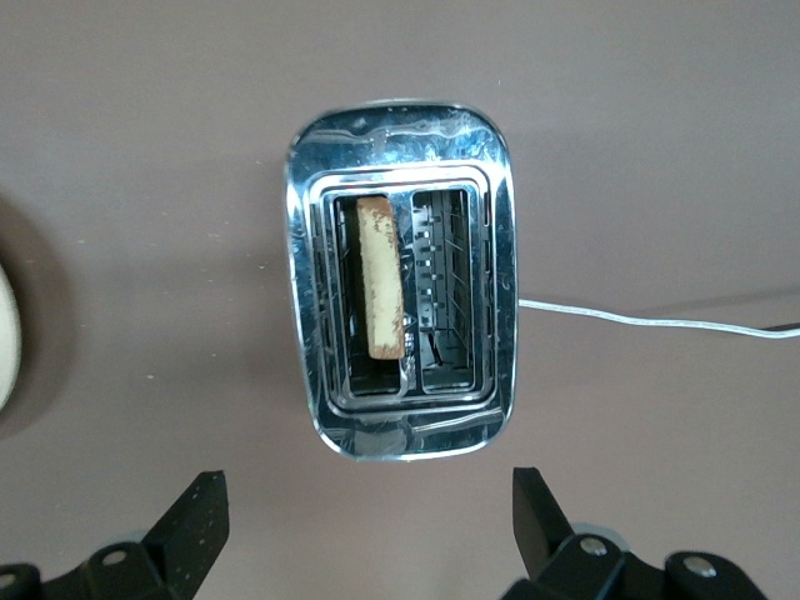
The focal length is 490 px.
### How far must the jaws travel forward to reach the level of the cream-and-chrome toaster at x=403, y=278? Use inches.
It's 6.7 in.

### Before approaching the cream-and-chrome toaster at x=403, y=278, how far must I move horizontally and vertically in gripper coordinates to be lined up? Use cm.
The gripper should go 1.3 cm to the right and 5.7 cm up.

